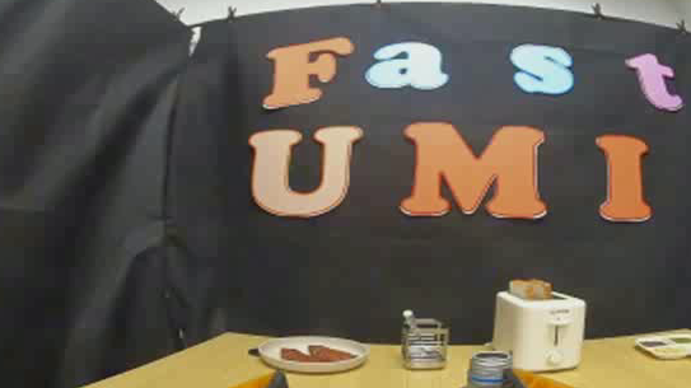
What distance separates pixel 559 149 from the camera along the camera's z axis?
82.5cm

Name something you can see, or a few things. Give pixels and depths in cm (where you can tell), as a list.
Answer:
- small tray (676, 346): 55.3 cm
- white toaster (540, 328): 55.9 cm
- plate (313, 354)
- small metal rack (425, 341): 63.6 cm

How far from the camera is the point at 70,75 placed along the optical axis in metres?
0.760

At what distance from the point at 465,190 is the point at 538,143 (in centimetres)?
20.9

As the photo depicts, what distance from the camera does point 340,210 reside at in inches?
35.81

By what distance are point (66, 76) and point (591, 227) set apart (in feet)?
3.978

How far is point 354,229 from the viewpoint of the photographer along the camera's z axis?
89.4cm

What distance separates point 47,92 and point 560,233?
115.7 cm

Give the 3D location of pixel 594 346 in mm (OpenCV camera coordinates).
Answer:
(493, 339, 666)

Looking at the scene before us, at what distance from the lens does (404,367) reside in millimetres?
627

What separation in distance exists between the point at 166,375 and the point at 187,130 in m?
0.709

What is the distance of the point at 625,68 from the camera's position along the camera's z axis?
0.825 meters

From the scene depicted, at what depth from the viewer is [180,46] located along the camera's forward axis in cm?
108.8

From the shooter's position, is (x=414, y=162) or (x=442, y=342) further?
(x=414, y=162)

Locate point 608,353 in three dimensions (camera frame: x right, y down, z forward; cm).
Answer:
(49.7, 33.6, 61.9)

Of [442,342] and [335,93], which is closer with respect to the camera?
[442,342]

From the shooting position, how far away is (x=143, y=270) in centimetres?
92.2

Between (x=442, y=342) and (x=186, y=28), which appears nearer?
(x=442, y=342)
